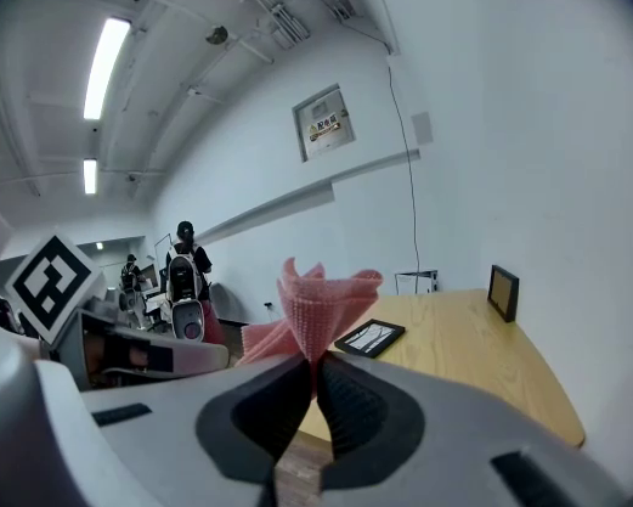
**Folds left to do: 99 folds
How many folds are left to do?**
There are 99 folds left to do.

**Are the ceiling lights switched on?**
Yes, the ceiling lights are on.

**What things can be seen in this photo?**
In view are a cloth held in a gripper, a wooden table, black-framed items, a black-and-white square marker, ceiling lights and people in the background.

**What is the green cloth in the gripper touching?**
The cloth in the gripper is pink, not green, and it is held between the two black gripper fingers.

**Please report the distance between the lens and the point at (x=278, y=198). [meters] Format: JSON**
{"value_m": 1.60}

